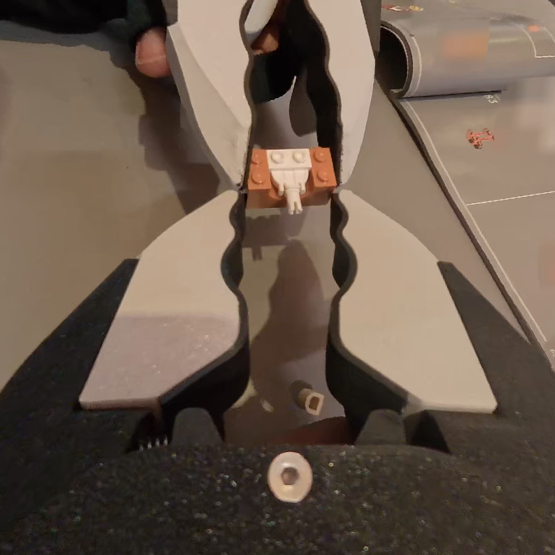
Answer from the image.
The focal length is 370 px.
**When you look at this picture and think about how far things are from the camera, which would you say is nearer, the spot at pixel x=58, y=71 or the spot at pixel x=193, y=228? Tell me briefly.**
It looks like the spot at pixel x=193, y=228 is nearer.

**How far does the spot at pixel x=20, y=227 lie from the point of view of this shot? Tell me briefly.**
It's about 17.7 cm away.

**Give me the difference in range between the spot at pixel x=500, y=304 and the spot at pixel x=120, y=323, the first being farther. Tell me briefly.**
Depth difference is 11.4 cm.

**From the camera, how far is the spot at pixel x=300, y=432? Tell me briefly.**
Looks like 15.9 cm.

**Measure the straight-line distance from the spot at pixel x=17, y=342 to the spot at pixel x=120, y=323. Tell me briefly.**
Close to 10.8 cm.

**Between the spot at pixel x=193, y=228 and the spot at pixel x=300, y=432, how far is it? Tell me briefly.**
Just about 9.8 cm.

